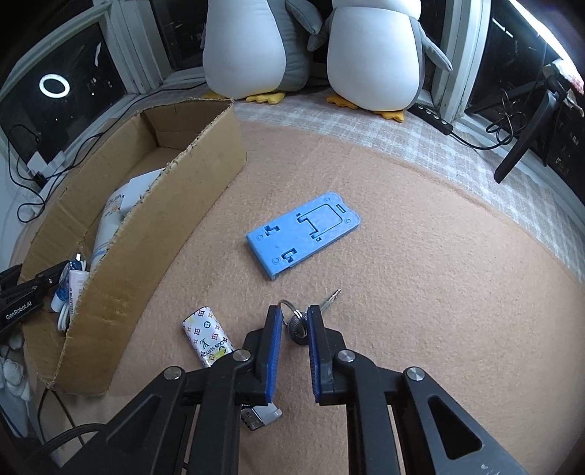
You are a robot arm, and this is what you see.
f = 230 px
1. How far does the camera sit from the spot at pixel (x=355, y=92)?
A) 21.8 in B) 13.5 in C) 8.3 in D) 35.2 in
C
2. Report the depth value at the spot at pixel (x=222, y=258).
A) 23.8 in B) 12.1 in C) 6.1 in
C
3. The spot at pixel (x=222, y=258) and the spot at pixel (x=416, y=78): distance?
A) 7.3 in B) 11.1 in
B
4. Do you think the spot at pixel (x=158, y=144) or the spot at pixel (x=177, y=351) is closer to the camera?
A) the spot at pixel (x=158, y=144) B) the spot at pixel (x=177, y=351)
B
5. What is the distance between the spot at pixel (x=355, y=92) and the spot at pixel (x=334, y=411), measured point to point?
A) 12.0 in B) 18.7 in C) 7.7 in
A
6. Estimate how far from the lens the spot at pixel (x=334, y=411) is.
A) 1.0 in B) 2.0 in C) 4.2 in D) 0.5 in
C
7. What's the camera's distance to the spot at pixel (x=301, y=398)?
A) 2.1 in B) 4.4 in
B
